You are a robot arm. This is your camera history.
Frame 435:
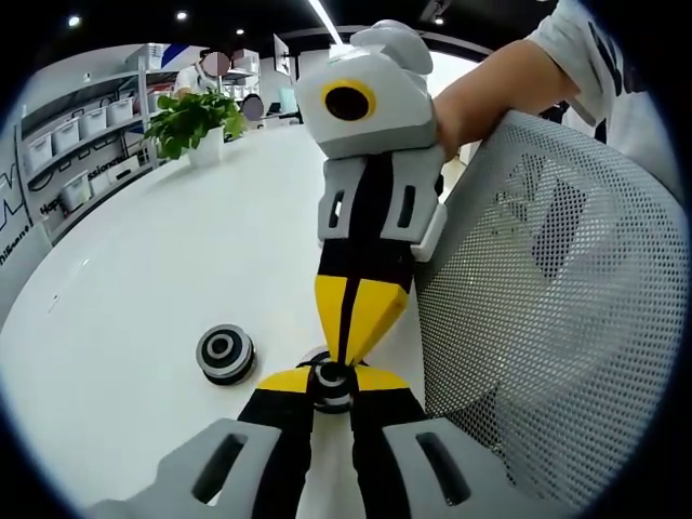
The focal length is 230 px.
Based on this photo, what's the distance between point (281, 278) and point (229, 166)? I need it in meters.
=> 0.552 m
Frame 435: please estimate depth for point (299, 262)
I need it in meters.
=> 0.231 m
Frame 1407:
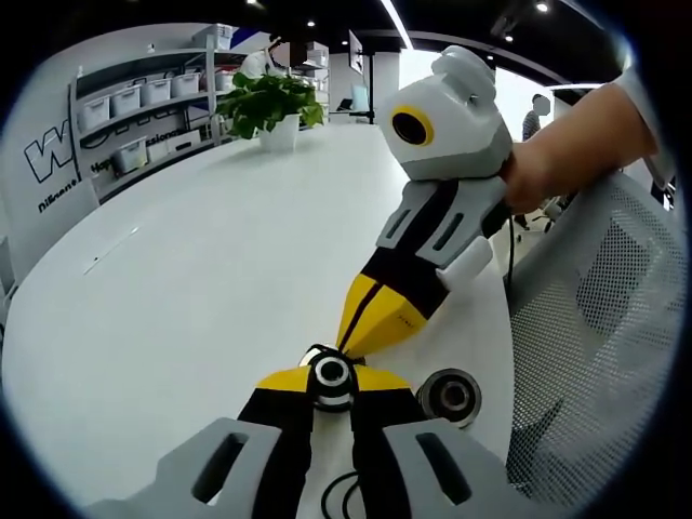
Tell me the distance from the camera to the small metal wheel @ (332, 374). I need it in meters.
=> 0.123 m
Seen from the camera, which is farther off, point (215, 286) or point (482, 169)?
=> Point (215, 286)
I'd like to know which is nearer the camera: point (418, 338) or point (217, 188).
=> Point (418, 338)
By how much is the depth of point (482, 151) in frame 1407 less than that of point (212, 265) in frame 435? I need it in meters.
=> 0.140 m
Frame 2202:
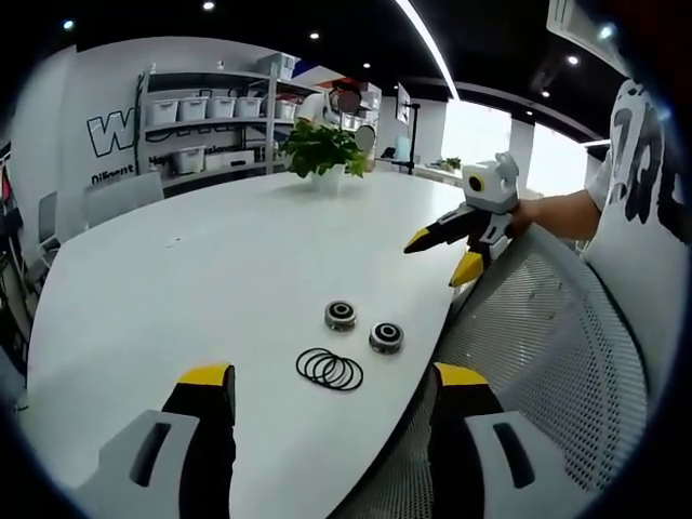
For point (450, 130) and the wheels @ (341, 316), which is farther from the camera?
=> Point (450, 130)
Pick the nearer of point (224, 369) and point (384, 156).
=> Point (224, 369)
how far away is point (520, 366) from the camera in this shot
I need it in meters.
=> 0.152 m
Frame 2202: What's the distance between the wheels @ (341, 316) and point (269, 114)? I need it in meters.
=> 2.588 m
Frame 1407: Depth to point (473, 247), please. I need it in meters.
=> 0.099 m
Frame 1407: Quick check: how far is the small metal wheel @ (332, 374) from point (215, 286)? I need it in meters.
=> 0.148 m
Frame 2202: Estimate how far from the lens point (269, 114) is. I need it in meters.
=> 2.066 m
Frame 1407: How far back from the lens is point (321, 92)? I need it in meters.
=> 3.510 m
